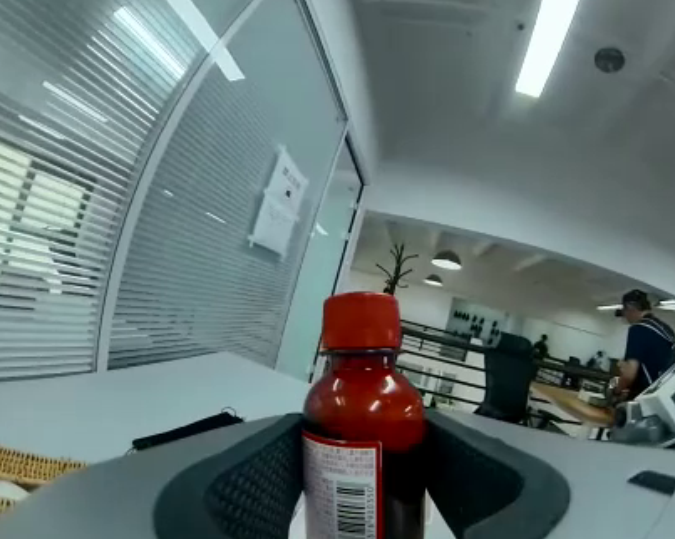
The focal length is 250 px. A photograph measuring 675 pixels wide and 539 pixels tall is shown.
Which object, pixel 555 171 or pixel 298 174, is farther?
pixel 555 171

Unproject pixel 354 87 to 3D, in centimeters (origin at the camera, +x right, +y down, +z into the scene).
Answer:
(10.3, -133.9, 166.8)

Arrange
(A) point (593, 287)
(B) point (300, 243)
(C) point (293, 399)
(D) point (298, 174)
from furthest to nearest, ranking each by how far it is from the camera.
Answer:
(A) point (593, 287), (B) point (300, 243), (D) point (298, 174), (C) point (293, 399)

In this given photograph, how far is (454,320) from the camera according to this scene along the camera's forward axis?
13.338ft

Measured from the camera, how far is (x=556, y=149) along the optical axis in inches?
86.13

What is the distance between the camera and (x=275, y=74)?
36.20 inches

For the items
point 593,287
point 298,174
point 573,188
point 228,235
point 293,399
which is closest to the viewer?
point 293,399

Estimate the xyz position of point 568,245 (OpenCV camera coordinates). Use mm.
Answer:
(2389, -307, 2051)

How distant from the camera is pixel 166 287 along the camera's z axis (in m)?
0.714

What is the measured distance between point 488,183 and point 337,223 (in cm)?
169.9

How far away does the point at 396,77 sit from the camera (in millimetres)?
2366

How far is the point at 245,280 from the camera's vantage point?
3.572ft

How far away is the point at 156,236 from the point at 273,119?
0.687 metres

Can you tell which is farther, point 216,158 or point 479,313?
point 479,313

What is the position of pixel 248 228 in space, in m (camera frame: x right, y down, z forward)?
(-0.371, -0.174, 1.040)

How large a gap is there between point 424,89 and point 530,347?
109.73 inches

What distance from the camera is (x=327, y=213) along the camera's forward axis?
1.882m

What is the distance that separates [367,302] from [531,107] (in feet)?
10.825

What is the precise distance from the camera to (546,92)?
177.2 centimetres

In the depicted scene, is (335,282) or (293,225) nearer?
(293,225)

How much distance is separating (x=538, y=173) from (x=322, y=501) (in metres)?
3.299

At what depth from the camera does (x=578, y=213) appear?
2.059 meters

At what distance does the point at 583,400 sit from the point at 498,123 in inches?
115.28
